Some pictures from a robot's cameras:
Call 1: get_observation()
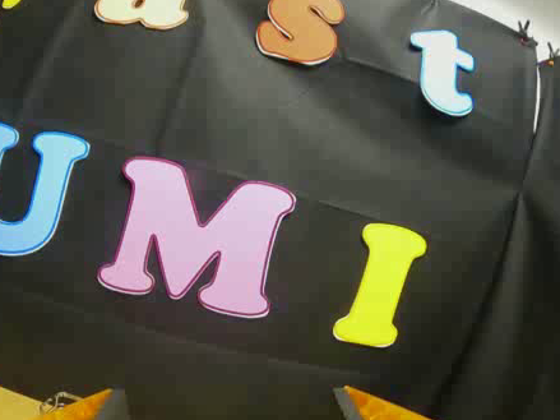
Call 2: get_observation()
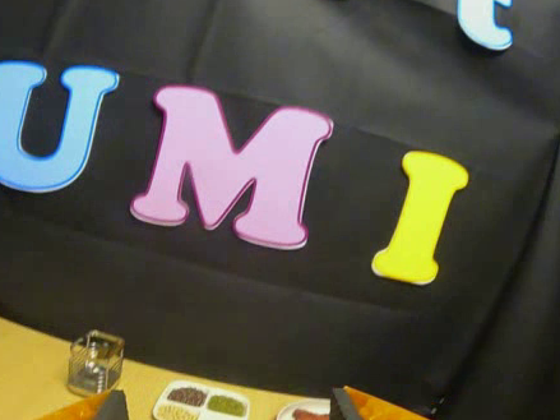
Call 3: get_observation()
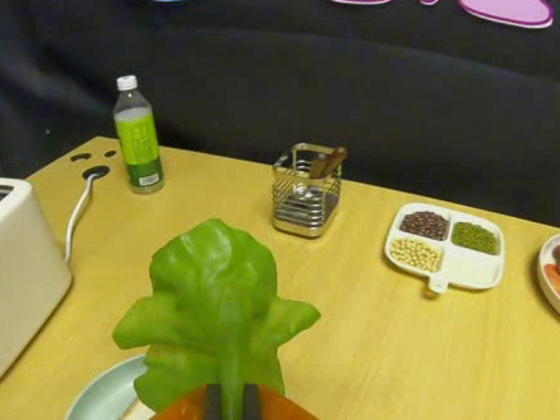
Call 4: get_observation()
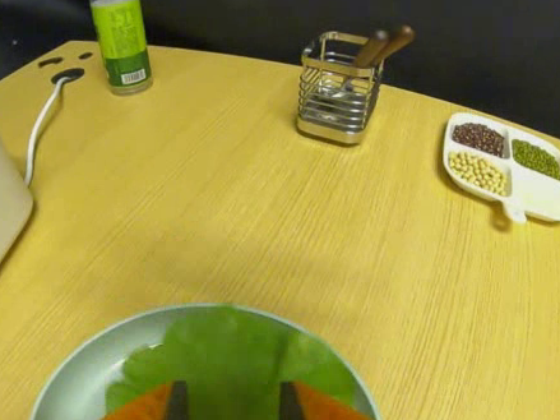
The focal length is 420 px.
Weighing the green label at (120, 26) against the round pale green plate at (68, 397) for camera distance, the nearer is the round pale green plate.
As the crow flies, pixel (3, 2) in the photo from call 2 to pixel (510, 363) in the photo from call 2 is 1.57 m.
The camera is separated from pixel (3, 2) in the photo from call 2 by 0.73 m.
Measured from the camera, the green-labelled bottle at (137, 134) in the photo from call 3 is 0.61 m away.
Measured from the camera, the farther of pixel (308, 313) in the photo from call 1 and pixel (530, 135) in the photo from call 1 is pixel (530, 135) in the photo from call 1.
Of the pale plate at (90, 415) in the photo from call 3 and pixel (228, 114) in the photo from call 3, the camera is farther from pixel (228, 114) in the photo from call 3.
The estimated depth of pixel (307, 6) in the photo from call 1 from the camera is 0.92 m.
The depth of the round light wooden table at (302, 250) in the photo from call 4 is 0.33 m.
